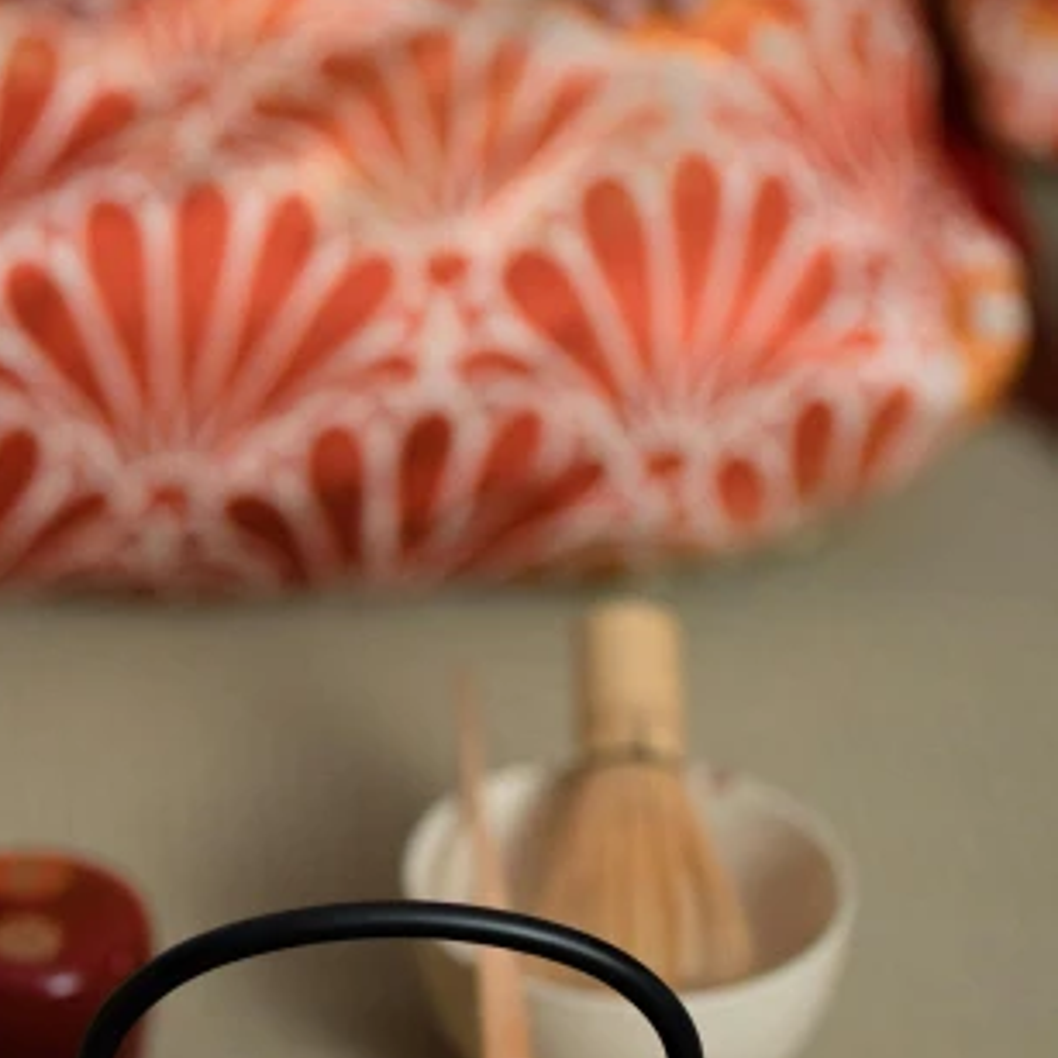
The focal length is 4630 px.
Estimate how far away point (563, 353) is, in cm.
150.1
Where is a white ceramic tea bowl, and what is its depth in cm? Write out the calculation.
Position in the image: (608, 1028)
Opposite edges: (422, 959), (849, 945)
Span in the image = √((849 − 422)² + (959 − 945)²) = 427 px
Real span ≈ 11.7 cm
Depth = focal length × real span / span in the image = 4630 × 11.7 / 427 = 126.9 cm
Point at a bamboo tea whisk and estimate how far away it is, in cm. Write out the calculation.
Position in the image: (639, 811)
Opposite edges: (608, 604), (670, 983)
Span in the image = √((670 − 608)² + (983 − 604)²) = 384 px
Real span ≈ 10.7 cm
Depth = focal length × real span / span in the image = 4630 × 10.7 / 384 = 129.0 cm
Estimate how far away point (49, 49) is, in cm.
149.3
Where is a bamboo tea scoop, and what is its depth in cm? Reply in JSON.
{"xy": [494, 894], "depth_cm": 125.9}
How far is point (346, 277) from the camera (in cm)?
148.4
